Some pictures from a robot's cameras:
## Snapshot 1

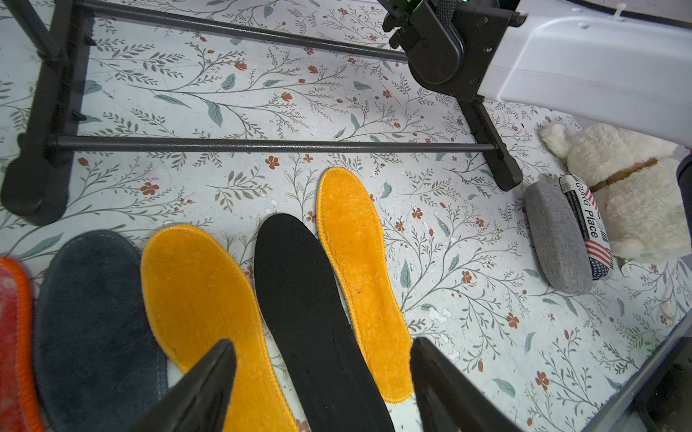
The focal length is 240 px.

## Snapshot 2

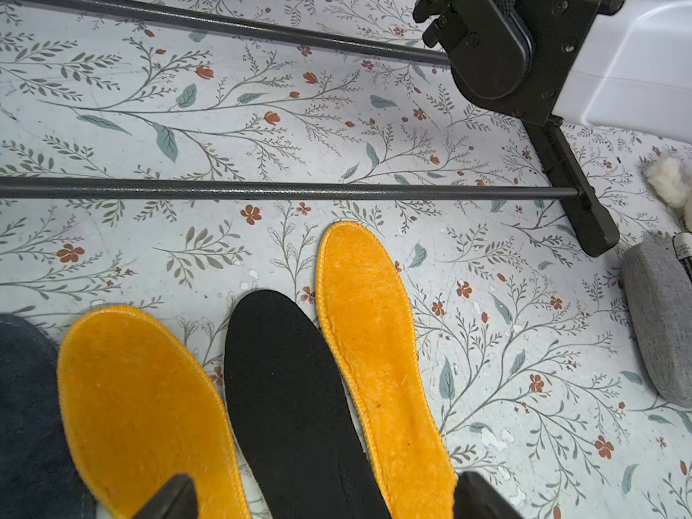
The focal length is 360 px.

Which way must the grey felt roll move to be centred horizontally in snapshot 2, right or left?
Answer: Left.
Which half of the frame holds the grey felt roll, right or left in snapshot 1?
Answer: Right.
